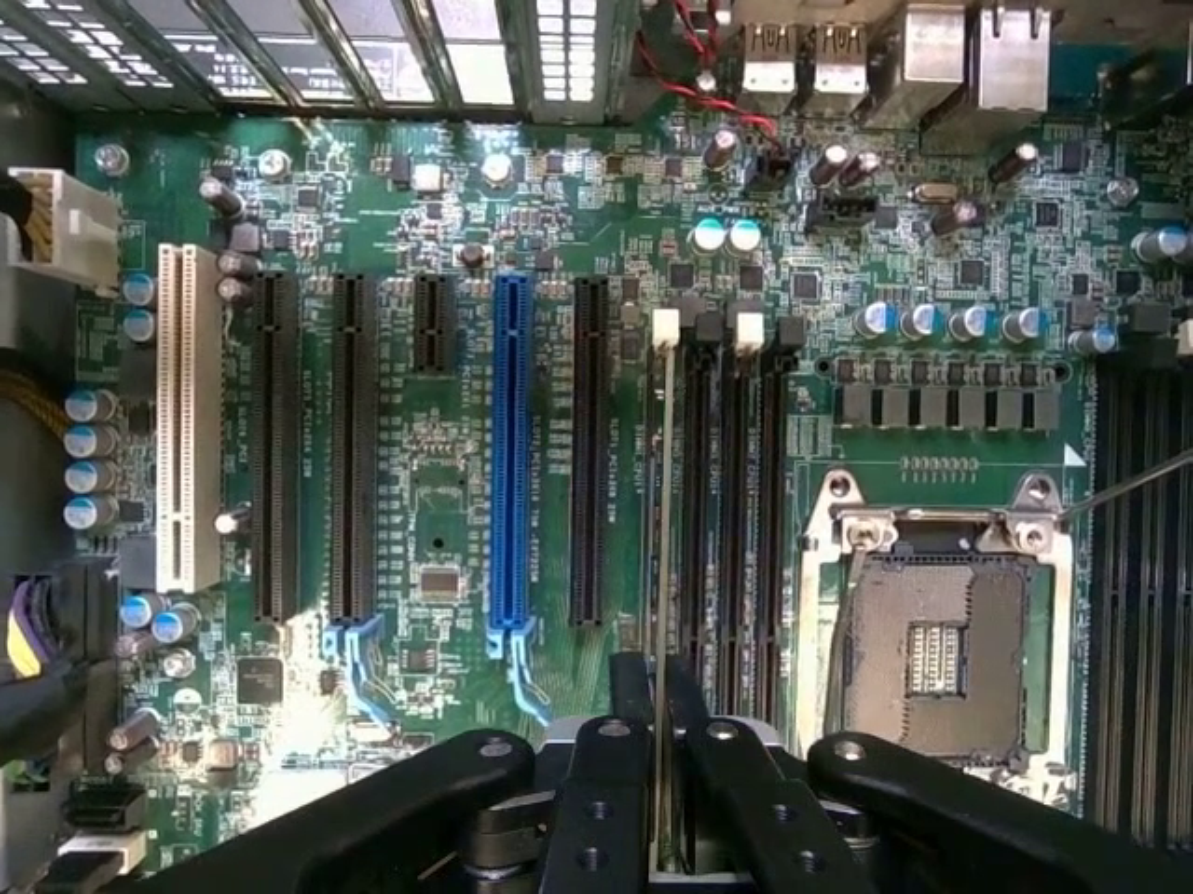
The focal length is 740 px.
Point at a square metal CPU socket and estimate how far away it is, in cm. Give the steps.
Location: (934, 624)
Opposite edges: (797, 614), (1070, 623)
Span in the image = √((1070 − 797)² + (623 − 614)²) = 273 px
Physical span ≈ 7.6 cm
Distance from the camera = focal length × physical span / span in the image = 740 × 7.6 / 273 = 20.6 cm
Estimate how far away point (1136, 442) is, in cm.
19.9
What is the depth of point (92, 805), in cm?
18.8
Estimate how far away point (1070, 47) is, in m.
0.184
